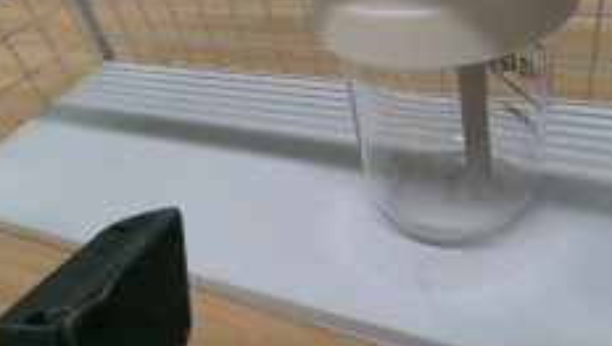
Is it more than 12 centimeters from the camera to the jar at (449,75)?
yes

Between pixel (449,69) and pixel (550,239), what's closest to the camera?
I'd say pixel (449,69).

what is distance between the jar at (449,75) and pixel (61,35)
46.7 centimeters or so.

